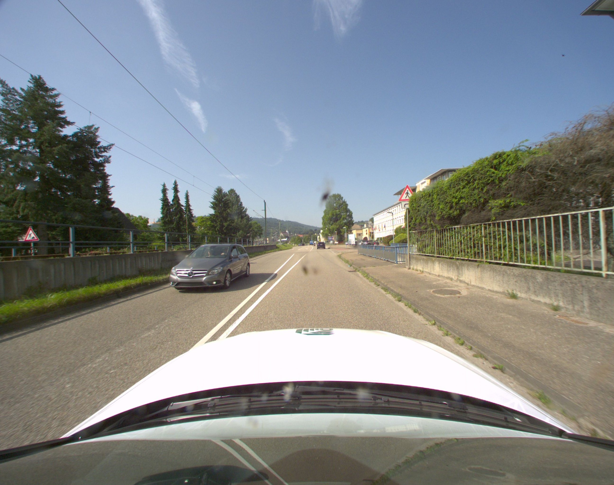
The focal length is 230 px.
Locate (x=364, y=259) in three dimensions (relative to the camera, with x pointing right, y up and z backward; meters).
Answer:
(4.13, -1.43, -17.73)

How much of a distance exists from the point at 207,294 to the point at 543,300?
8342 millimetres

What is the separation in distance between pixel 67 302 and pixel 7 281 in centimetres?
157

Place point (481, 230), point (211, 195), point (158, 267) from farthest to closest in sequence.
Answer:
point (211, 195) > point (158, 267) > point (481, 230)

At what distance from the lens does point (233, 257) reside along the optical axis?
906 centimetres

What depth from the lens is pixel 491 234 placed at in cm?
588

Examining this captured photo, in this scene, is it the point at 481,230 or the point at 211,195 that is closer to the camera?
the point at 481,230

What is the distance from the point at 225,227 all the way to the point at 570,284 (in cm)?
6680

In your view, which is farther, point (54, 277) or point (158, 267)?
point (158, 267)

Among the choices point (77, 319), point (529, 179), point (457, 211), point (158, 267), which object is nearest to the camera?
point (529, 179)

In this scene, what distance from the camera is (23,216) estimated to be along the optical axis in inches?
746

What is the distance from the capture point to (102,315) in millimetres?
5193

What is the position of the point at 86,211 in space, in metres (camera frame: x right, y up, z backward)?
(-22.02, 2.89, -22.53)

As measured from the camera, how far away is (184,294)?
23.7 feet

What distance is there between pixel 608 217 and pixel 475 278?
10.4ft

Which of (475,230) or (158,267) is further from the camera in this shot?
(158,267)

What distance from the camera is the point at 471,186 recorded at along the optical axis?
6.25 metres

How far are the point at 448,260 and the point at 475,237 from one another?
1.37m

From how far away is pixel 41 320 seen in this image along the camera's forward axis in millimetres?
4715

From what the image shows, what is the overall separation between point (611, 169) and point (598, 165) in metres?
0.23

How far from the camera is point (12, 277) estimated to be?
5.54m

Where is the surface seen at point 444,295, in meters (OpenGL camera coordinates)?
(3.42, -1.37, -5.87)

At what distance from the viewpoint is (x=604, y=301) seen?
349 centimetres
